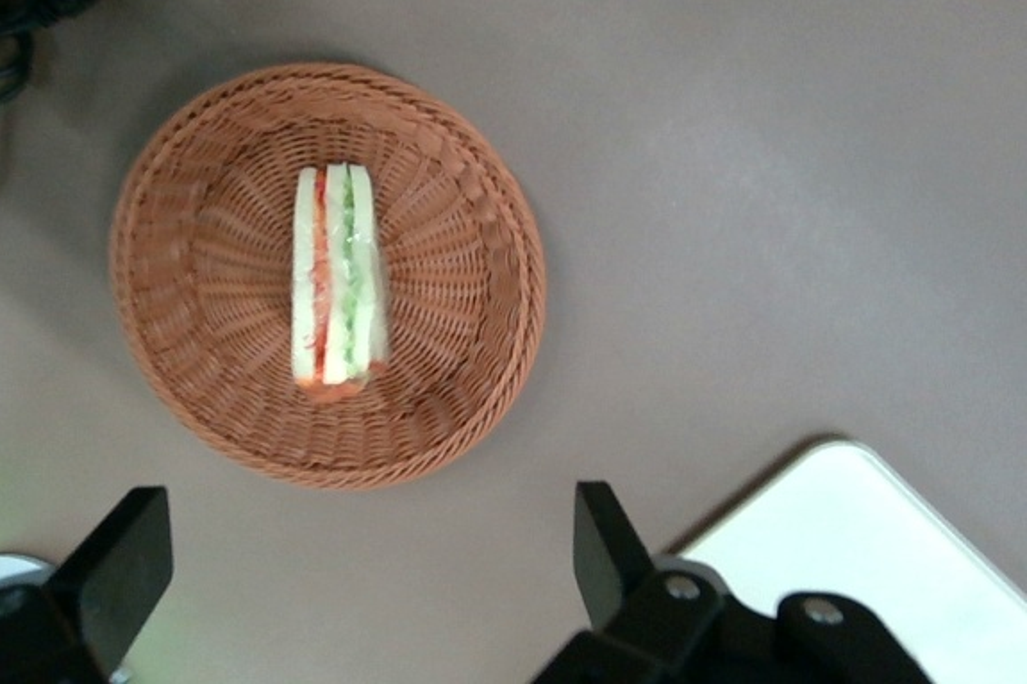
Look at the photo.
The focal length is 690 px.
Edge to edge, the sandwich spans 5.9 cm.
